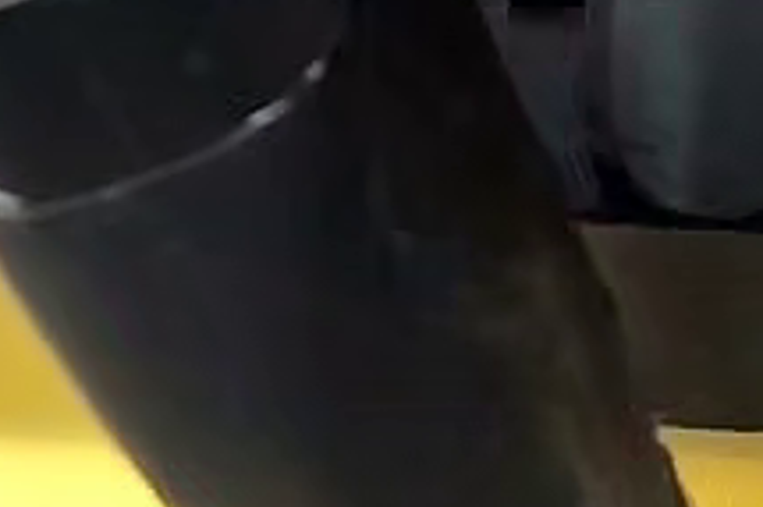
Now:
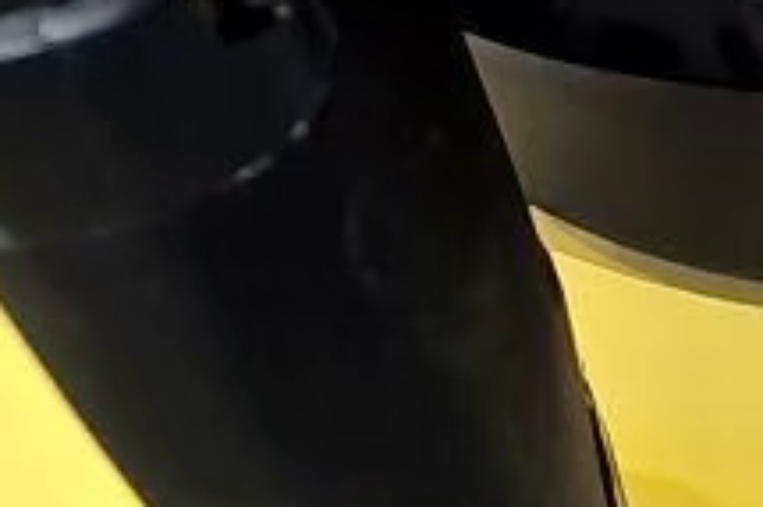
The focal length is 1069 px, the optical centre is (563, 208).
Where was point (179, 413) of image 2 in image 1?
on the gripper
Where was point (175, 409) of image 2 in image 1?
on the gripper
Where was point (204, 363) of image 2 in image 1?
on the gripper
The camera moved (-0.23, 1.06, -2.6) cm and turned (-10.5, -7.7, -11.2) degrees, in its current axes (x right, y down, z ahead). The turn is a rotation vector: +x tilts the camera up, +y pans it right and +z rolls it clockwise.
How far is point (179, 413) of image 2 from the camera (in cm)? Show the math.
Match in image 1: it moves with the camera, so can't triangulate
Depth ≈ 6.9 cm
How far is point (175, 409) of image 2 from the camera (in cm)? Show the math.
Match in image 1: it moves with the camera, so can't triangulate
Depth ≈ 6.9 cm
